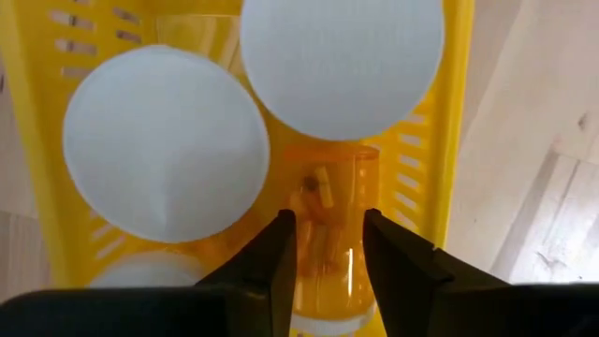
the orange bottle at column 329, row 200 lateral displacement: Left 2 mm
